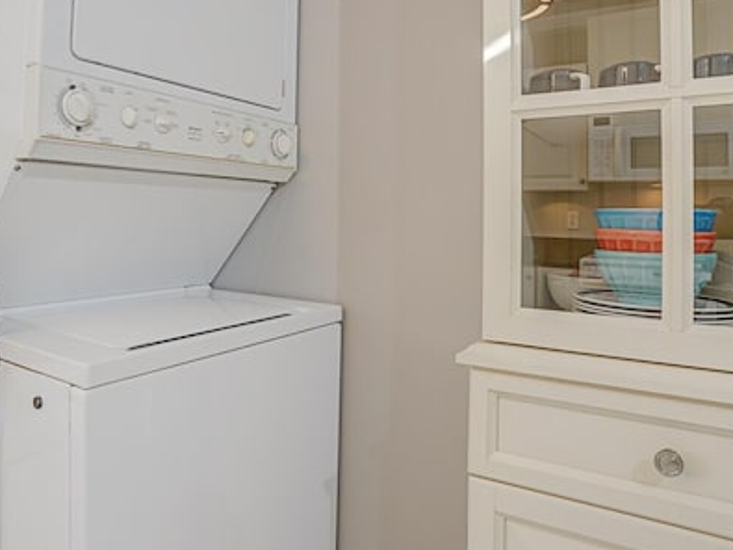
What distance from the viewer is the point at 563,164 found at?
1108 millimetres

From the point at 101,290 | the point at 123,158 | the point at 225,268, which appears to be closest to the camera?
the point at 123,158

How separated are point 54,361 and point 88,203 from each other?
1.38 ft

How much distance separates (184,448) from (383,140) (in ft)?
2.98

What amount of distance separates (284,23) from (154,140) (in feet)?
1.99

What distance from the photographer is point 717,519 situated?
3.17 feet

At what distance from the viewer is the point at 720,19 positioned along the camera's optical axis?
982 mm

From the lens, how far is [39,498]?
1097 mm

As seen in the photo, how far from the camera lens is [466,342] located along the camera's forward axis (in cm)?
155

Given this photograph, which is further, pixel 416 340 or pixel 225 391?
pixel 416 340

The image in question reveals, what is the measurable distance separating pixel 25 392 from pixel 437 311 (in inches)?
37.4

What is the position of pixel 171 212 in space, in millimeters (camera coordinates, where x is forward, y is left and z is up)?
(1559, 505, 161)

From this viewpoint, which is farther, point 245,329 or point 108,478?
point 245,329

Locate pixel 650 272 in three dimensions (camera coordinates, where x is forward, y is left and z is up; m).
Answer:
(1.05, -0.45, 0.01)

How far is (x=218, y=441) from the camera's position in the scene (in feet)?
4.25

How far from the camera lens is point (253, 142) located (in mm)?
1577

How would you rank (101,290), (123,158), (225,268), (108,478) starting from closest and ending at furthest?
(108,478) < (123,158) < (101,290) < (225,268)

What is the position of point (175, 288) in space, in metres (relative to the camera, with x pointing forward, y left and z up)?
(1.79, 0.57, -0.04)

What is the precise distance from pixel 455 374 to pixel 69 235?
3.21ft

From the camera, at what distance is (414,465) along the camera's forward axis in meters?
1.65

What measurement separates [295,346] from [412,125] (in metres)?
0.63

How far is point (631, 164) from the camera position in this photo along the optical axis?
3.47ft

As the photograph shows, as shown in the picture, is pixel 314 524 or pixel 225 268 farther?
pixel 225 268
